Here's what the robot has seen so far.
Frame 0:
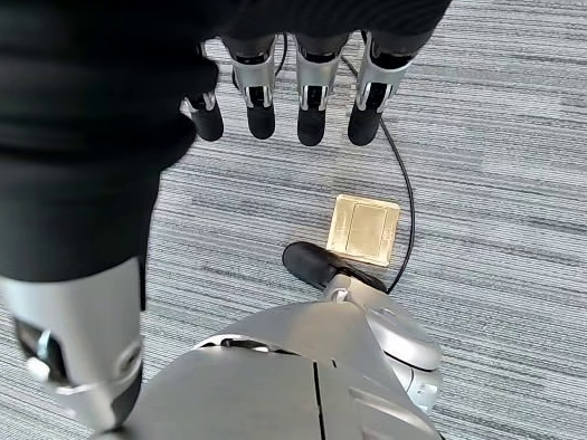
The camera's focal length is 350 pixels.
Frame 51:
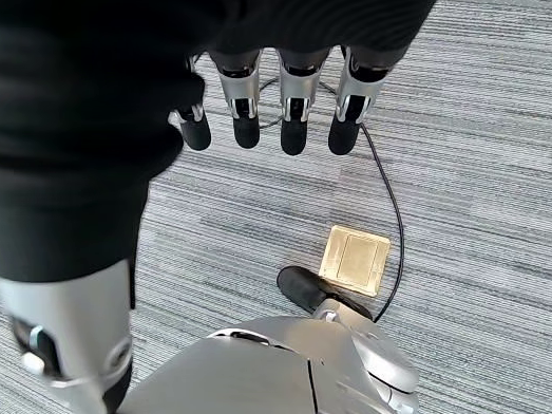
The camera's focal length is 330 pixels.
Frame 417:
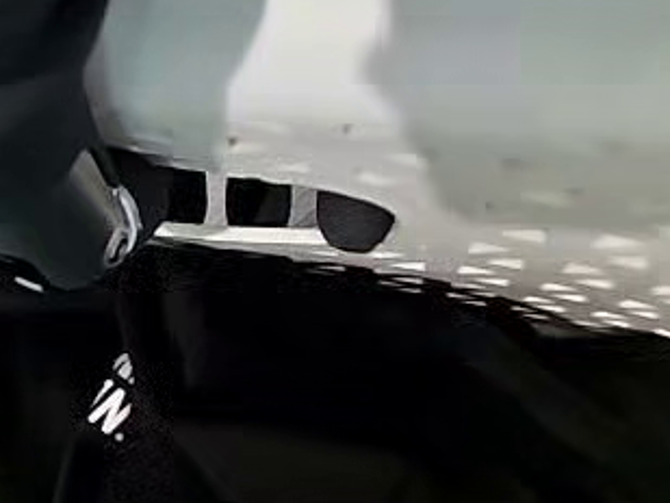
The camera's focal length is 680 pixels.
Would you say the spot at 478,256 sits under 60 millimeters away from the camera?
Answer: no
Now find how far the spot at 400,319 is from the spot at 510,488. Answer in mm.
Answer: 38
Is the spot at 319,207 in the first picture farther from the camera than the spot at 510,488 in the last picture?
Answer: yes
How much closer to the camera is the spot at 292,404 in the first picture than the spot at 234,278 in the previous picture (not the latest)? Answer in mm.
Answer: 523
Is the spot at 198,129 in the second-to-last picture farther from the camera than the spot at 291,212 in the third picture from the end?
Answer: no
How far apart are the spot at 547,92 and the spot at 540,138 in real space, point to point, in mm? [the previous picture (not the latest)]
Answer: 83
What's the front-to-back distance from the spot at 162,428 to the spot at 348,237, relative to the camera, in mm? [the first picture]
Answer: 492
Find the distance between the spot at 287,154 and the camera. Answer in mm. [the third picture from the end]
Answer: 610
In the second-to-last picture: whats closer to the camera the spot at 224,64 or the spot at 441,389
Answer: spot at 224,64
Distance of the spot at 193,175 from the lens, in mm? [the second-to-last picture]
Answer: 689
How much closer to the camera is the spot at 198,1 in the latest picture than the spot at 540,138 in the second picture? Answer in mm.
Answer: 510
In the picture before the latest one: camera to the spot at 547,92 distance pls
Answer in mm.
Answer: 589
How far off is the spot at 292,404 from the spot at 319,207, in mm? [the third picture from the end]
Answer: 503
